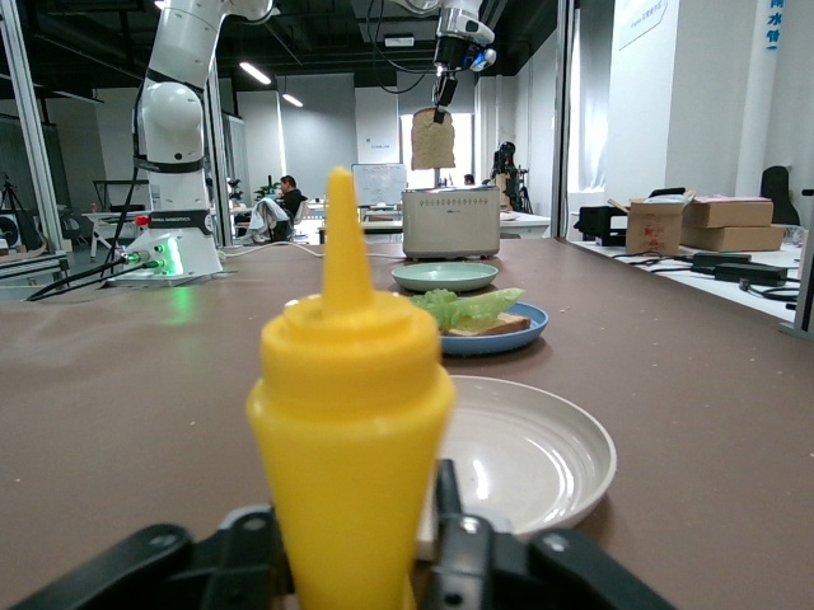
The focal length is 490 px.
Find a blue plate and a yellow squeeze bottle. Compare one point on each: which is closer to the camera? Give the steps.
Blue plate: pixel (453, 346), depth ≈ 51.2 cm
Yellow squeeze bottle: pixel (349, 407), depth ≈ 8.4 cm
Comparison: 8.4 < 51.2
Answer: yellow squeeze bottle
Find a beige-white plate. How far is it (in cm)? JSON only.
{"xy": [536, 460], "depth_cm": 30.9}
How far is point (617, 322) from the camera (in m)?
0.64
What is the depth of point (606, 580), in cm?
9.6
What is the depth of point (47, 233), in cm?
172.8
